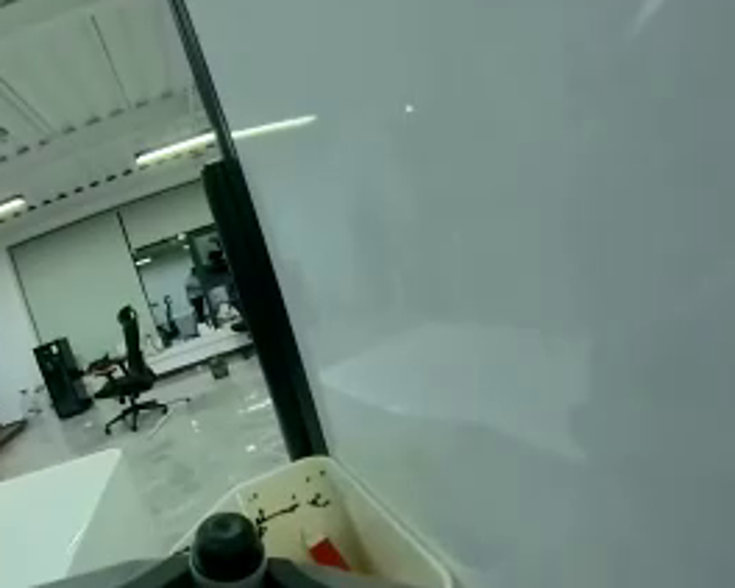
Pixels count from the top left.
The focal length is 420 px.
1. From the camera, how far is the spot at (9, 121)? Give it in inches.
95.8
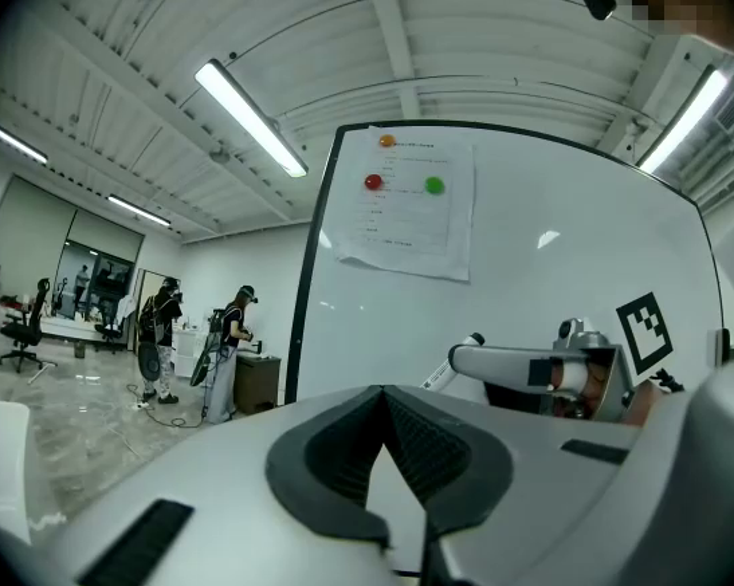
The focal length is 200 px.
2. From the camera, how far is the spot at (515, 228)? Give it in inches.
10.3
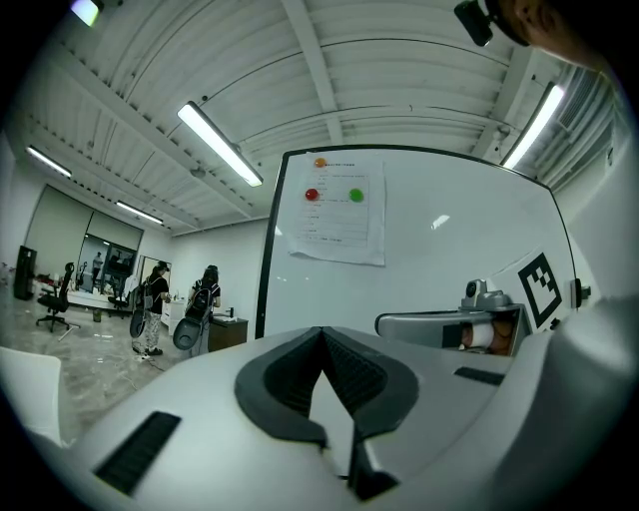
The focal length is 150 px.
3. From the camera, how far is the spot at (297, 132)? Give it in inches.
53.9
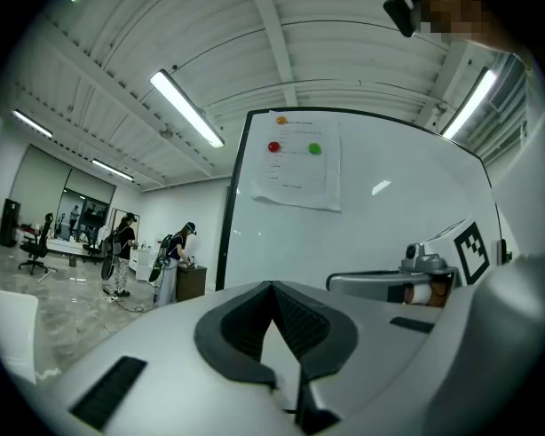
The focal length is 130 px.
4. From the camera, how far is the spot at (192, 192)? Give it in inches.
121.9
